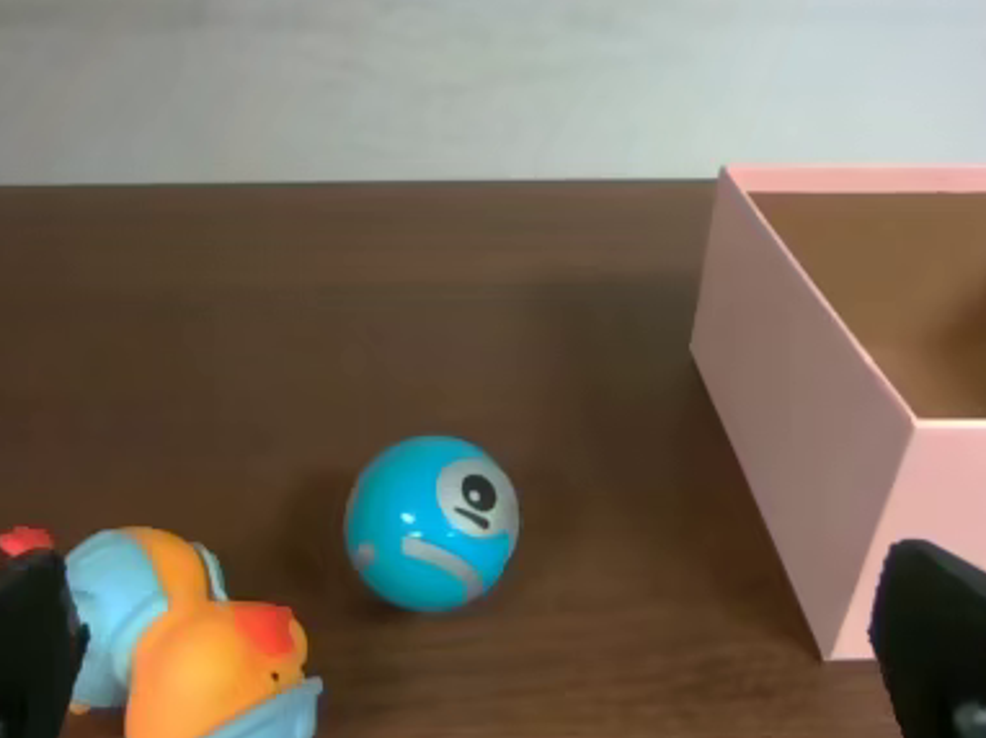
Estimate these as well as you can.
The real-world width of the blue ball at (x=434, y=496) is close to 5.5 cm.
